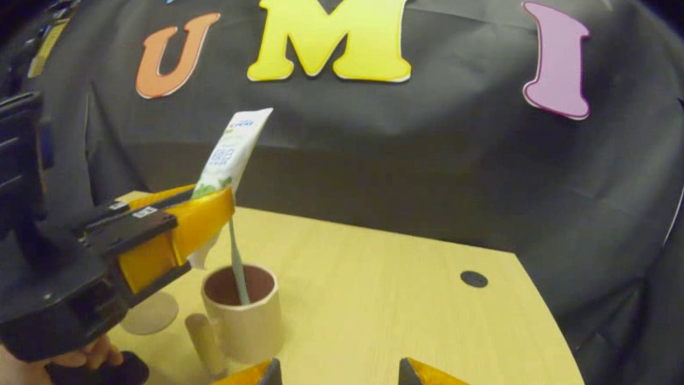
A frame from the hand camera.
The distance between the camera and the cup at column 242, row 312 comes out to 21 centimetres.
In this image, the depth of the point at column 532, row 102 is roughly 46 centimetres.
The image puts the point at column 310, row 90 at a depth of 55 centimetres.
The point at column 403, row 97 appears at a camera distance of 52 centimetres.
The actual distance between the cup at column 242, row 312 and the point at column 284, row 350 is close to 9 centimetres.
Checking the point at column 284, row 350 against the point at column 217, row 195, the one with less depth is the point at column 217, row 195.
Measured in 3D, the distance from the point at column 403, row 97 to the point at column 532, row 102 is 26 centimetres.
The point at column 321, row 260 lies at a distance from the point at column 552, row 213 of about 50 centimetres.
